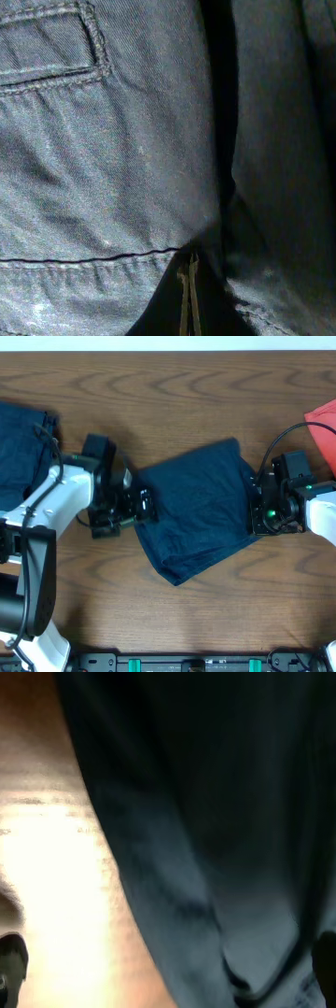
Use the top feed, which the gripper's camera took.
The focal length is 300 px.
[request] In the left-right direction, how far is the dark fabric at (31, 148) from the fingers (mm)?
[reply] Looks like 58 millimetres left.
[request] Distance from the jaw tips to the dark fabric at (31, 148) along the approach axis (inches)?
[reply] Still 1.3 inches.
